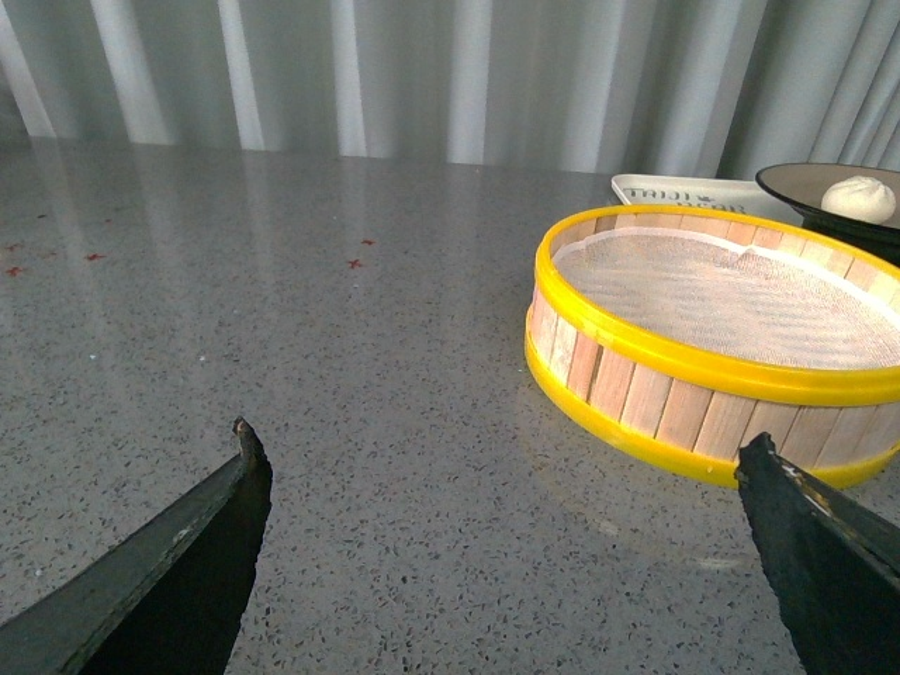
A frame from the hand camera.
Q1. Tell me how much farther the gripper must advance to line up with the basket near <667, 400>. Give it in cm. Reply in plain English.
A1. Depth-wise, along the approach, the basket near <667, 400> lies in front of the fingers by 13.1 centimeters.

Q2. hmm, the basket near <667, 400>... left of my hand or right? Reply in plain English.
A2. With respect to the fingers, the basket near <667, 400> is located on the right.

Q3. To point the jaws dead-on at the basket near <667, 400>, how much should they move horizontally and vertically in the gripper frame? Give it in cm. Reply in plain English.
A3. Aligning the claw with the basket near <667, 400> in the gripper frame takes 9.0 centimeters right and 7.9 centimeters down.

